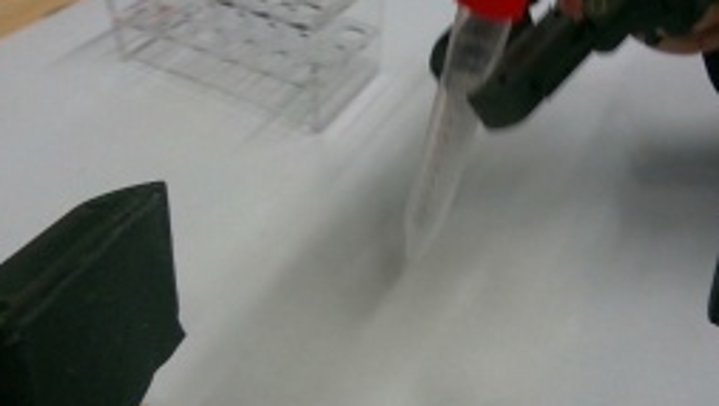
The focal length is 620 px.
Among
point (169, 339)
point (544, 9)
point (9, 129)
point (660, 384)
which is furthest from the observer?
point (544, 9)

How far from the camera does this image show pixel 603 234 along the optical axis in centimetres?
32.1

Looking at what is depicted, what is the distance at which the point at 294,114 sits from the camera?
0.38 m

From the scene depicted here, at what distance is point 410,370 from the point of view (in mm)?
264

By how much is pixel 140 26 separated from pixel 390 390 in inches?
10.98

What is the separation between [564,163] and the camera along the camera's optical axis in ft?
1.18

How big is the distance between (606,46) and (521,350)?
0.14 meters

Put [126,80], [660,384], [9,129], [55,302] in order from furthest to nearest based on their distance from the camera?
[126,80]
[9,129]
[660,384]
[55,302]

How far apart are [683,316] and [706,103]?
0.19 m

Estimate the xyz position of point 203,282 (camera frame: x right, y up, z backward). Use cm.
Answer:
(-7.3, -3.7, -29.3)

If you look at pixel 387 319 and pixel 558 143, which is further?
pixel 558 143

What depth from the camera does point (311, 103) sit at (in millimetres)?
356

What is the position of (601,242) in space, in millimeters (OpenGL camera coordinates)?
(126, -21, -316)

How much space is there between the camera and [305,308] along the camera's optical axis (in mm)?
285

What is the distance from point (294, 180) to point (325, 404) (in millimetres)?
133

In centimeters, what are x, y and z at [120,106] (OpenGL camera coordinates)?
(-14.6, 5.9, -38.4)

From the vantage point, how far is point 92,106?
38.3 centimetres

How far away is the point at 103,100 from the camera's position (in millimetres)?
387

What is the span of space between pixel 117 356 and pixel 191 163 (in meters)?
0.28

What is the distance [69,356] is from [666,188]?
13.60 inches

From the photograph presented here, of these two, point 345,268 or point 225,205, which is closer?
point 345,268

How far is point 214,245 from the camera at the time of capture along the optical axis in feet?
1.01

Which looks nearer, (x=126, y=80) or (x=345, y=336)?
(x=345, y=336)
